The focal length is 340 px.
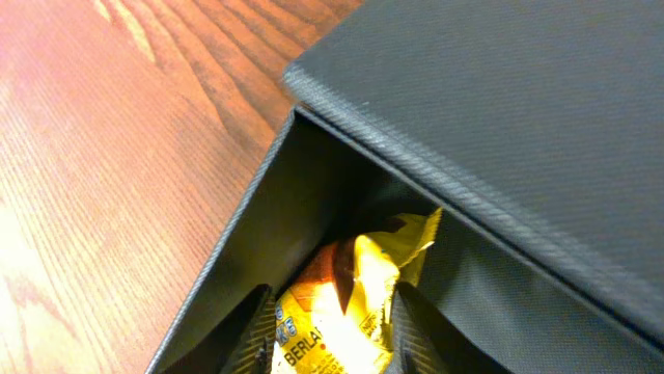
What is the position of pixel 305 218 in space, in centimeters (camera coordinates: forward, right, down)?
(10.1, -0.7, 1.0)

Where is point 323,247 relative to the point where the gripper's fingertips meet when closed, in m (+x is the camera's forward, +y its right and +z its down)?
(0.032, -0.002, -0.012)

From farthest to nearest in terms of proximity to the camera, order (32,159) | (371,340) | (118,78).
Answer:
(32,159) > (118,78) > (371,340)

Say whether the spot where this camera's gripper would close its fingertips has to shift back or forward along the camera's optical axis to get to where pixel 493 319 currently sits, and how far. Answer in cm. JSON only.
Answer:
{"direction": "forward", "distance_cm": 2.5}

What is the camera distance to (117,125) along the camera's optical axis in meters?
0.219

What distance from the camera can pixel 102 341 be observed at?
215 mm

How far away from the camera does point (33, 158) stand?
0.859ft

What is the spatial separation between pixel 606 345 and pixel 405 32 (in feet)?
0.381

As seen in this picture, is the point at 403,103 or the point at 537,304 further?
the point at 537,304

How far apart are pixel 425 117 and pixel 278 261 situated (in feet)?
0.218

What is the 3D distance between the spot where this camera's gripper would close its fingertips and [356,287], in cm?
1.5

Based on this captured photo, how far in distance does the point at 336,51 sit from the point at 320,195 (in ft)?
0.152

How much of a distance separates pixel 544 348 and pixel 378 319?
0.198 ft

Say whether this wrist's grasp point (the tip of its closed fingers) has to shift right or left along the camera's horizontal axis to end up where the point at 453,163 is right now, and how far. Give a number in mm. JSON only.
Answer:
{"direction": "right", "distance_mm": 19}

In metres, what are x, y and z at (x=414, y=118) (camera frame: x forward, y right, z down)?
(0.056, 0.014, -0.011)

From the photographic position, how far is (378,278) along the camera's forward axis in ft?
0.339

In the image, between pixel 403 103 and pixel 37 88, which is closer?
pixel 403 103

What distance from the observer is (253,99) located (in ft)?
0.567

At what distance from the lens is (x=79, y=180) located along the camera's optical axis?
9.24 inches

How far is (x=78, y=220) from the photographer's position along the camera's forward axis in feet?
0.764

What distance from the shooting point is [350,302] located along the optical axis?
106mm

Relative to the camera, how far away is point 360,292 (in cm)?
10.5

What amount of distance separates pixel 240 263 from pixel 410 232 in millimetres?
63

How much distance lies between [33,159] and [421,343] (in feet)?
1.058

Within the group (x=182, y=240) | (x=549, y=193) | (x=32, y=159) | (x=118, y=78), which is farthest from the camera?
(x=32, y=159)

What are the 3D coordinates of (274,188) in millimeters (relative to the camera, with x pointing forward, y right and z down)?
(75, -12, 1)

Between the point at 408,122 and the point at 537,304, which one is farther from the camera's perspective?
the point at 537,304
